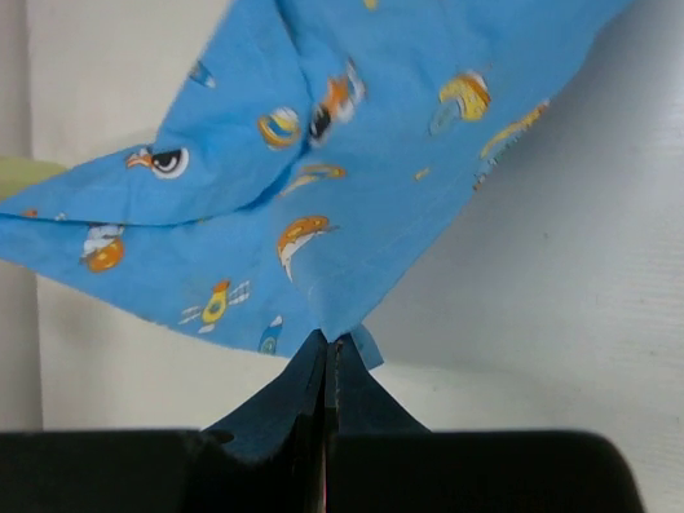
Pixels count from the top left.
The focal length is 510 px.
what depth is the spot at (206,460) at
3.5 centimetres
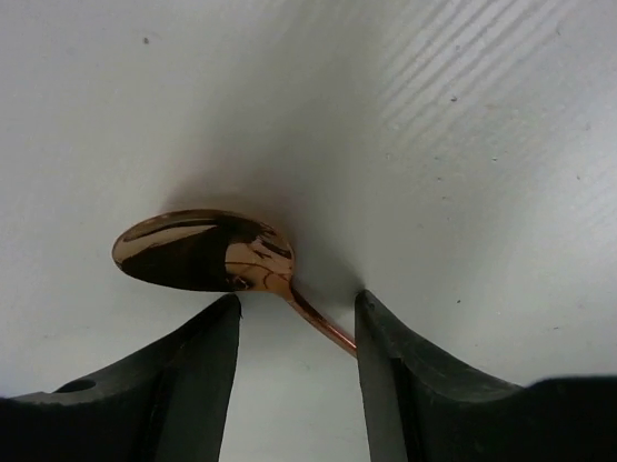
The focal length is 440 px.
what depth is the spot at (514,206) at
12.7 centimetres
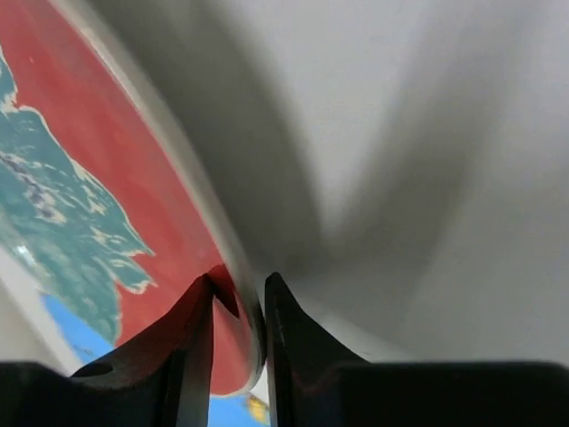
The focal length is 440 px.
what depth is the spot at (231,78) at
11.0 centimetres
